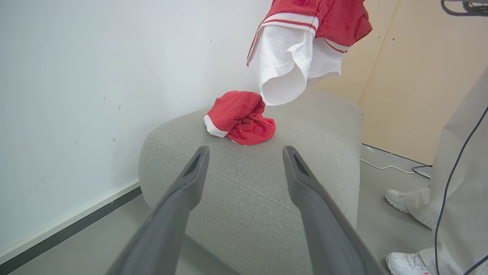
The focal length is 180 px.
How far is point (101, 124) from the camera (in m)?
0.498
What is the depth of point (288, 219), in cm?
33.9
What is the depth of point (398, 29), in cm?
109.0
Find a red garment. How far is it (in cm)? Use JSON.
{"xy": [240, 118], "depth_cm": 43.9}
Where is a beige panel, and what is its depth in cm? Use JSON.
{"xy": [419, 76], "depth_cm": 112.6}
